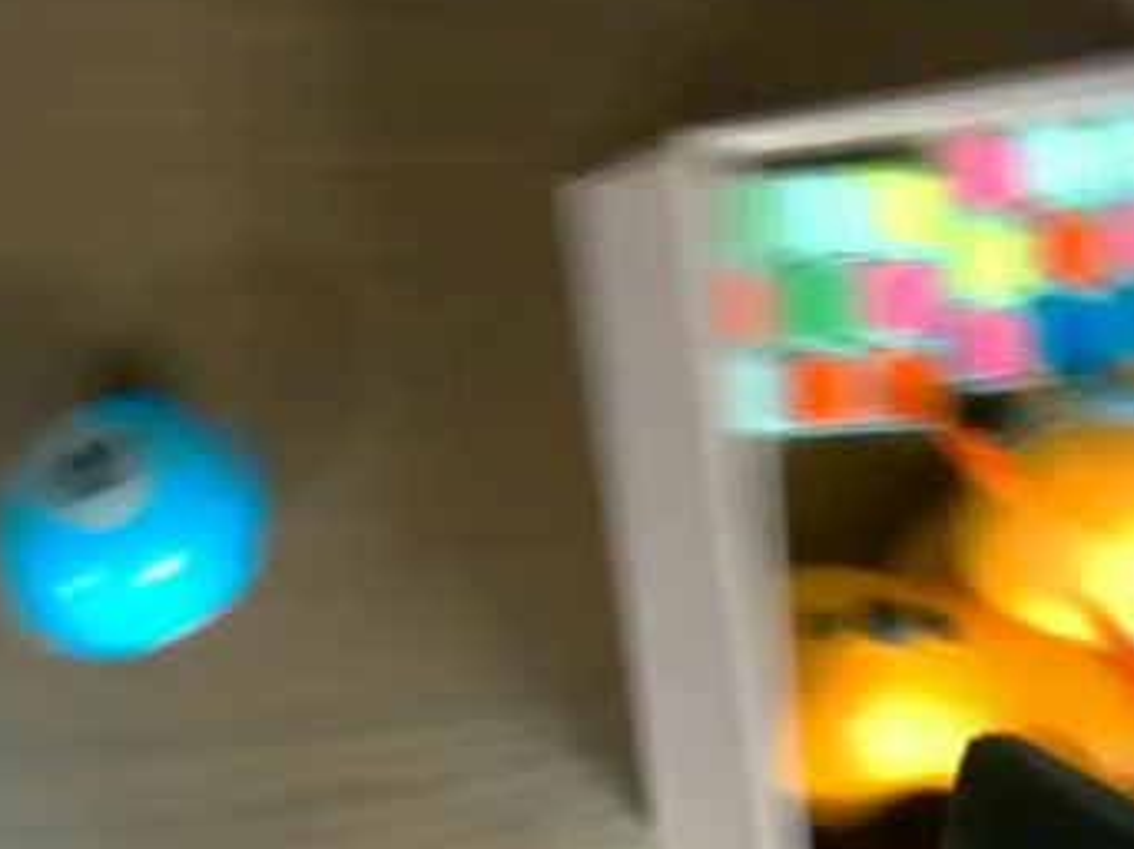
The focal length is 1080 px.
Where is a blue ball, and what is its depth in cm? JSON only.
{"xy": [130, 509], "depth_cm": 23.1}
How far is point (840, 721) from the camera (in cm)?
23.7
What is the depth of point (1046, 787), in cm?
8.1
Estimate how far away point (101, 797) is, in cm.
29.5
